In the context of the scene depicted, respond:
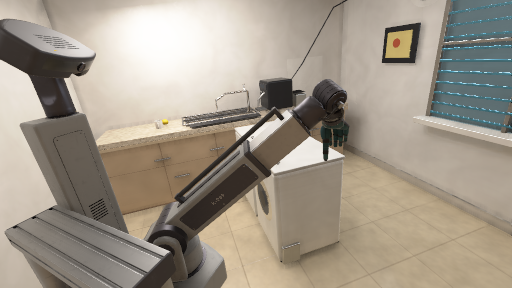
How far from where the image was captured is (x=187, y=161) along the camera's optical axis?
9.202 feet

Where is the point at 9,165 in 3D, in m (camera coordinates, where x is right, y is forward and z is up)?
(-1.658, 1.553, -0.145)

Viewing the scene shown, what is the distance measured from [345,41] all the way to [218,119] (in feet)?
7.600

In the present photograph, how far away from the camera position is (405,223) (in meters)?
2.257

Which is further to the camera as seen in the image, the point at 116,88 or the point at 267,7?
the point at 267,7

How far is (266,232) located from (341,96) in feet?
6.233

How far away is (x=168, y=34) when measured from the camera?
2839 millimetres

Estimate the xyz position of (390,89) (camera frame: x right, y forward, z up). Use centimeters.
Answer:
(170.5, 292.7, 69.1)

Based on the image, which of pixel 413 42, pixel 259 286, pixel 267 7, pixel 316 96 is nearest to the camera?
pixel 316 96

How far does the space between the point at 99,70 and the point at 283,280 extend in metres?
2.986

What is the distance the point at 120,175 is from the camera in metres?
2.612

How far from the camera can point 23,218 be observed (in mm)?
1581

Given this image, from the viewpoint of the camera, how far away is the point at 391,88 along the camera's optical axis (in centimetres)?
291.0

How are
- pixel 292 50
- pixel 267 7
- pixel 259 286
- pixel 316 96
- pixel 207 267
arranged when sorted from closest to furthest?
pixel 316 96 < pixel 207 267 < pixel 259 286 < pixel 267 7 < pixel 292 50

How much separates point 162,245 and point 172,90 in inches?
108.61

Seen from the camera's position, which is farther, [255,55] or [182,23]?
[255,55]

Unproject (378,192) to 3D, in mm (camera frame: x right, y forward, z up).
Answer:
(1465, 2761, -580)

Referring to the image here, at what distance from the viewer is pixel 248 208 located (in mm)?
2693

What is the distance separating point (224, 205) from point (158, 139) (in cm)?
220.1

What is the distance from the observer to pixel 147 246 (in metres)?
0.449

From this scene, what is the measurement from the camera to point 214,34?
9.839 feet

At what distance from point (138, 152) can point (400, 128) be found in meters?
3.162

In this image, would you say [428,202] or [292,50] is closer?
[428,202]
